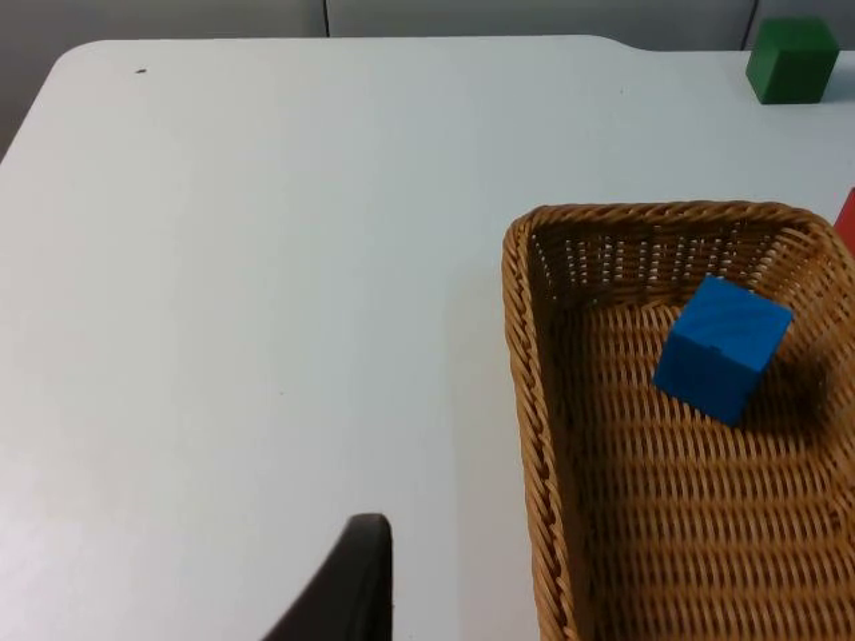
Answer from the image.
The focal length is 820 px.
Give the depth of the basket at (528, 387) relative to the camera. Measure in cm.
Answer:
41.5 centimeters.
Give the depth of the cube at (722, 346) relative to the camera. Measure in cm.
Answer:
43.0 centimeters.
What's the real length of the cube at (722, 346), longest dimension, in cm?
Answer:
7.2 centimeters.
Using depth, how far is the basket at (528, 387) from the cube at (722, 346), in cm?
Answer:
10.6 centimeters.
